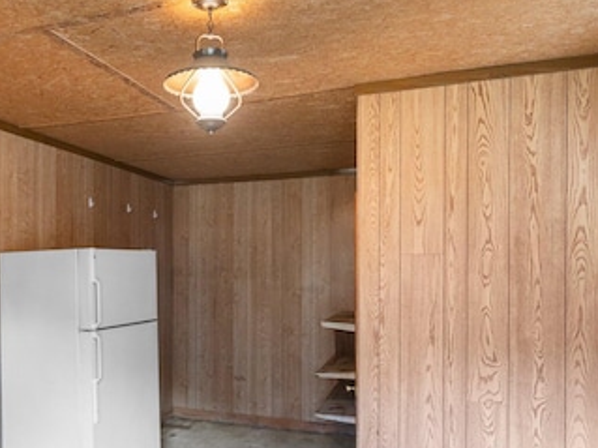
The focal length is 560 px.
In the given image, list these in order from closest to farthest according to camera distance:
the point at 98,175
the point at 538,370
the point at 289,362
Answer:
the point at 538,370 < the point at 98,175 < the point at 289,362

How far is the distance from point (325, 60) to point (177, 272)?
3536mm

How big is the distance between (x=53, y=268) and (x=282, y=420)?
3040 mm

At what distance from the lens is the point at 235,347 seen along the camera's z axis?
545 centimetres

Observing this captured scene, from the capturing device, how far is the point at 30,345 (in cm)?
304

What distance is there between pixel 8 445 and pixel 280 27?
2.77 metres

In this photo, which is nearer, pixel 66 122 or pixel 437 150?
pixel 437 150

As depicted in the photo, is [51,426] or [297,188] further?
[297,188]

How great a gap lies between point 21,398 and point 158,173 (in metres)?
2.71

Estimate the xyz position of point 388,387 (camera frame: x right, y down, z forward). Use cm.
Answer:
(43, 81, 279)

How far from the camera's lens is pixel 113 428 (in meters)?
3.08

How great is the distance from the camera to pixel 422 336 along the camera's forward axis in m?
2.78

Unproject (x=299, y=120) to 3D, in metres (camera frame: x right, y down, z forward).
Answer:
(-0.03, -0.63, 3.64)

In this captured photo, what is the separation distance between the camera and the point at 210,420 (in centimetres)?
540

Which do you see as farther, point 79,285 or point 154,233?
point 154,233

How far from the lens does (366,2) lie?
2.11 m

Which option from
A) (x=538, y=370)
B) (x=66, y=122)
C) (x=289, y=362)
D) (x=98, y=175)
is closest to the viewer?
(x=538, y=370)

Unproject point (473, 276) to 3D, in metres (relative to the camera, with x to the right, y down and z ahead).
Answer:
(0.79, 0.26, 2.76)

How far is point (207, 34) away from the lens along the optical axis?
2191 millimetres

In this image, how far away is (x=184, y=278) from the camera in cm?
562

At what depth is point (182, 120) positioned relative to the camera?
3.51 m

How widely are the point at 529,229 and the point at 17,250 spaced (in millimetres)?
2912

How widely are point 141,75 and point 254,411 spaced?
370cm
